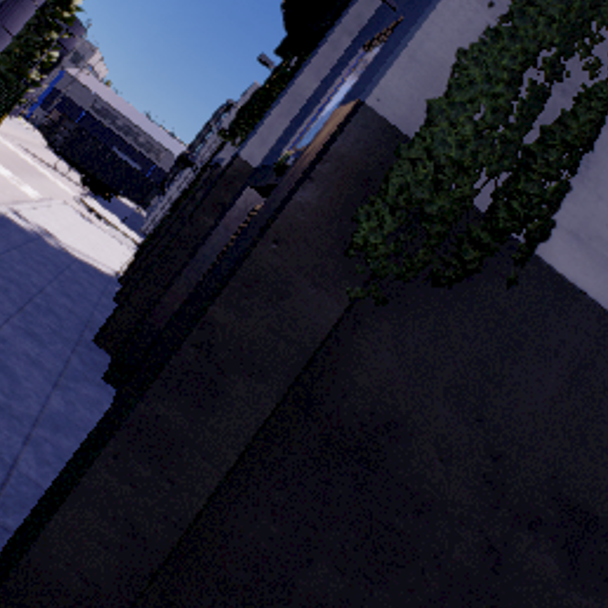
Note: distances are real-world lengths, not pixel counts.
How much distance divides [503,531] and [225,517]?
8.22 feet

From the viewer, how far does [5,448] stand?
28.7 ft

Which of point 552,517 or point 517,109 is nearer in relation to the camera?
point 517,109

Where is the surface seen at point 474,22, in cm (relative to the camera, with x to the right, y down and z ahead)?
(145, -242, 620)

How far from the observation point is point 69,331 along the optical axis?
50.1 ft

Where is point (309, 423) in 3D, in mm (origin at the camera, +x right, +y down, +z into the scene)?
(20, 960, 6974)

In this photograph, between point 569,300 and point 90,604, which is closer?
point 90,604

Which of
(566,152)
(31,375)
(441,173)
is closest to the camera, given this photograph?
(441,173)

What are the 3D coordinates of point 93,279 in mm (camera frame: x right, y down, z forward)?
(-6394, -869, 22580)

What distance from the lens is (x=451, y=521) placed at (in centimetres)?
736

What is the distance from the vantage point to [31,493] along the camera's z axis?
833cm

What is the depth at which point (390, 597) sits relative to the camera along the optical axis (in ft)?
24.1

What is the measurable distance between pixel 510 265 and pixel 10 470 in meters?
5.61

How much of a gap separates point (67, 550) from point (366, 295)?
9.97 ft

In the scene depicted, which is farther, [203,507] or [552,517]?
[552,517]

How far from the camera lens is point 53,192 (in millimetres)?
39542

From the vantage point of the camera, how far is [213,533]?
274 inches

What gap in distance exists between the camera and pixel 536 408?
7.37 m

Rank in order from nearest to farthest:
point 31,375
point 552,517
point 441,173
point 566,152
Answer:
point 441,173 < point 566,152 < point 552,517 < point 31,375

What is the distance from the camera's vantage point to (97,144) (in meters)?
55.7

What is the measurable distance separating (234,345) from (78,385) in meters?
7.25

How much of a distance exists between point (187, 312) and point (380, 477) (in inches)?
88.2

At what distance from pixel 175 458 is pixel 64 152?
170 feet
